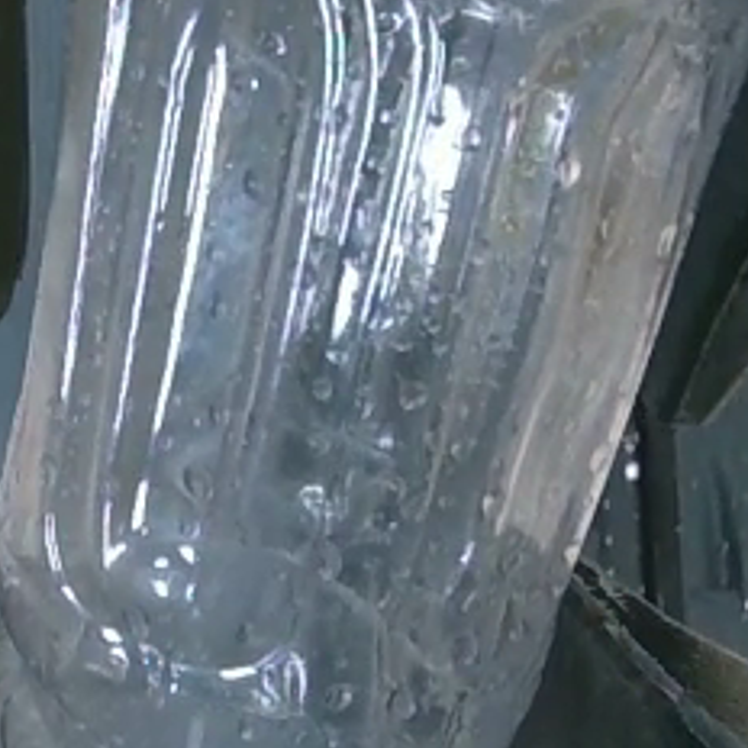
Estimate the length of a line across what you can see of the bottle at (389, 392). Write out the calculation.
Physical size ≈ 4.9 cm
Endpoints: (31, 347), (622, 422)
Size in the image = √((622 − 31)² + (422 − 347)²) = 596 px
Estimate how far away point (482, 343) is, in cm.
9.3
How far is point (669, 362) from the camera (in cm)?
12.5
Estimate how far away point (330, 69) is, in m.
0.088
